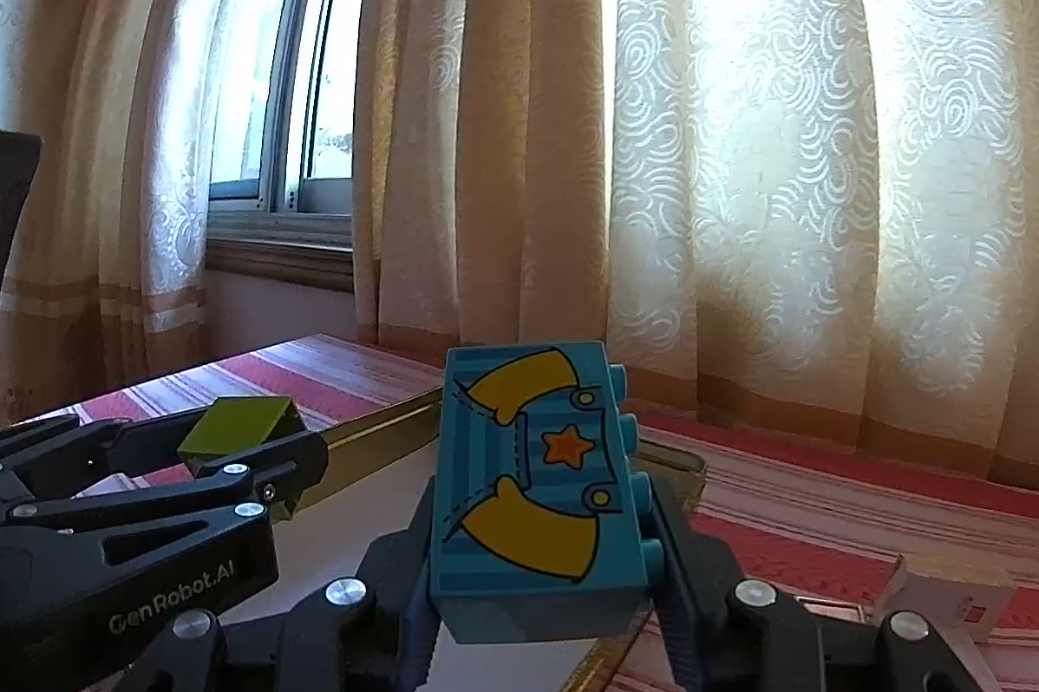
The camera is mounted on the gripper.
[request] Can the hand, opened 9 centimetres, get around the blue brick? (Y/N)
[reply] Y
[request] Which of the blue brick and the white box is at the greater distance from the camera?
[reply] the white box
